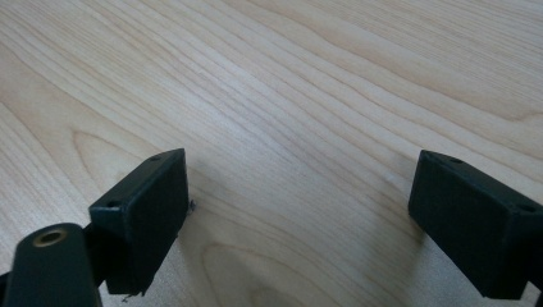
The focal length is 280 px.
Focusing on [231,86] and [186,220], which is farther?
[231,86]

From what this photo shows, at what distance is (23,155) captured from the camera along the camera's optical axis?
4.50 inches

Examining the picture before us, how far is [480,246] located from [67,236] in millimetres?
92

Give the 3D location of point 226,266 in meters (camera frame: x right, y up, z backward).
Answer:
(-0.016, -0.039, -0.096)

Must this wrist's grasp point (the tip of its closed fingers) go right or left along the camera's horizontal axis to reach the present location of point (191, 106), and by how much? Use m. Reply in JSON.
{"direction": "left", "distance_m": 0.044}

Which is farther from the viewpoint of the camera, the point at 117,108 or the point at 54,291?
the point at 117,108

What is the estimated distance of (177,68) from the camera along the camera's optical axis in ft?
0.439

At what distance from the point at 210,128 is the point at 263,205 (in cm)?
4.1

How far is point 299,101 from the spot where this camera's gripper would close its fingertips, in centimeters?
3.2

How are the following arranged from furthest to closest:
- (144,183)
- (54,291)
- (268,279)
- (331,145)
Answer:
1. (331,145)
2. (268,279)
3. (144,183)
4. (54,291)

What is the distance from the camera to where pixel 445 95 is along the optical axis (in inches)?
4.94

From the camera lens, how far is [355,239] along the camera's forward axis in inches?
3.90

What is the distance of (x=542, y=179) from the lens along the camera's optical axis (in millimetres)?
108

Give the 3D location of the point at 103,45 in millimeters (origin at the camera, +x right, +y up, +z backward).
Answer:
(-86, 55, -141)

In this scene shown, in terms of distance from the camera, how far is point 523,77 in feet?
0.425

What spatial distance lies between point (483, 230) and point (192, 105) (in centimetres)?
11.1

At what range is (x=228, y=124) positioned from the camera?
0.394ft

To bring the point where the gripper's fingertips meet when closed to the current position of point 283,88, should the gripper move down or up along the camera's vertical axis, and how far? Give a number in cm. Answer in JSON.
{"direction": "up", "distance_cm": 3.6}

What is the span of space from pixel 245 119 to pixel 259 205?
0.126 feet

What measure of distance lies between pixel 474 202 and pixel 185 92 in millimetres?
114

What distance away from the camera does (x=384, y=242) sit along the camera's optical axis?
0.323 feet

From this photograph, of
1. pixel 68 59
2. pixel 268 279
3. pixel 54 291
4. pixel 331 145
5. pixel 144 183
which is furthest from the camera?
pixel 68 59

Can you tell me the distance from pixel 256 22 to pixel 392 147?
9.5 centimetres

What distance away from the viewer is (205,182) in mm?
109

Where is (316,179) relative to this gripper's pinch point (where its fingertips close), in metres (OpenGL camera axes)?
(0.009, -0.004, 0.003)

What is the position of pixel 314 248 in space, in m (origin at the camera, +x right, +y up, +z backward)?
(0.015, -0.034, -0.098)

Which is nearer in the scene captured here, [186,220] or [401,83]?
[186,220]
